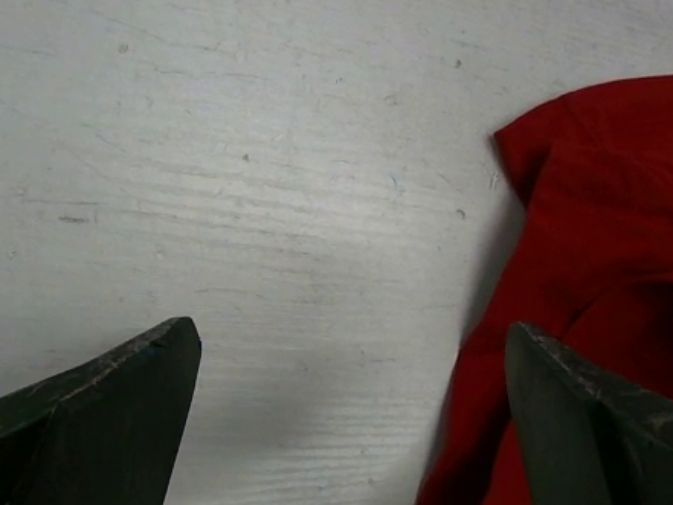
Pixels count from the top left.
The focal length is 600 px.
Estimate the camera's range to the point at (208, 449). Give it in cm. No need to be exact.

It's about 18 centimetres away.

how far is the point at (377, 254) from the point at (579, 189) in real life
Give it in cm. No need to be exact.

8 centimetres or so.

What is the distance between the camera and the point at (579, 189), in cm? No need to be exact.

Roughly 22 centimetres.

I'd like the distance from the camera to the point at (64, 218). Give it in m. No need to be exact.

Approximately 0.17 metres.

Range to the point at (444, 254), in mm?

Close to 215 millimetres.

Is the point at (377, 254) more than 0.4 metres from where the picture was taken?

no

